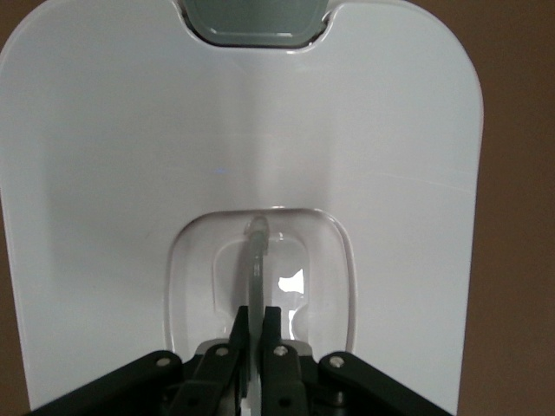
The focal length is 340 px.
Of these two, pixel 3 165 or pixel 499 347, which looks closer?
pixel 3 165

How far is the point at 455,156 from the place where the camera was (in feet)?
0.537

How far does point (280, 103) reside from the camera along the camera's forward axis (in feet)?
0.498

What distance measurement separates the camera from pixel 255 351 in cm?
14.2

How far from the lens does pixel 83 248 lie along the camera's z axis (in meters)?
0.154

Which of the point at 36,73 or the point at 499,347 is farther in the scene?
the point at 499,347

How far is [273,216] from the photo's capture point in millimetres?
164

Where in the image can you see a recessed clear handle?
(257, 259)

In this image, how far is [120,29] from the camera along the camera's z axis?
0.138m

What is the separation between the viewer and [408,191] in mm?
165

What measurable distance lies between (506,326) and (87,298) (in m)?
0.422

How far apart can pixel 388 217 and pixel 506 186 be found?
264 millimetres

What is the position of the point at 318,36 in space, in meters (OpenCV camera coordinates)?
(0.017, -0.078, 0.149)

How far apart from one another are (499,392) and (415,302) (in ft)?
1.082

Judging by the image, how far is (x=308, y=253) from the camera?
6.63 inches

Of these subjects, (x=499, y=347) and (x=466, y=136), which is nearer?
(x=466, y=136)

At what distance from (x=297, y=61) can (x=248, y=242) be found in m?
0.086

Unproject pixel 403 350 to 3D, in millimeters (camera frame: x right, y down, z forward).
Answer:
(68, 76, 183)
